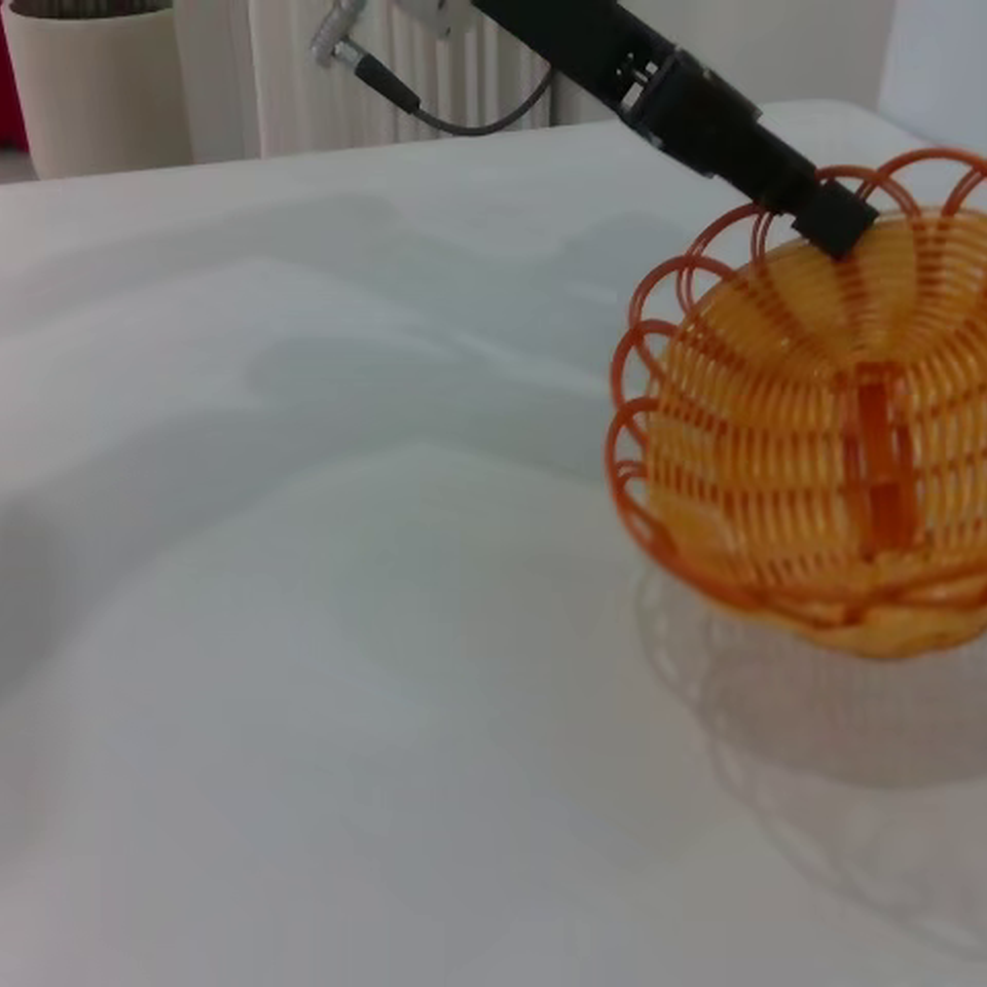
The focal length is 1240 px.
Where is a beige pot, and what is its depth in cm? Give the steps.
Location: (101, 79)
Edges: (18, 93), (179, 70)
Apparent size = √((179 − 18)² + (93 − 70)²) = 163 px
Real size ≈ 24.7 cm
Distance = focal length × real size / apparent size = 1240 × 24.7 / 163 = 187.9 cm
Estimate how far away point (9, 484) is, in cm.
43.0
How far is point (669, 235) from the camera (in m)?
0.604
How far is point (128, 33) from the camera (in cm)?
187.5
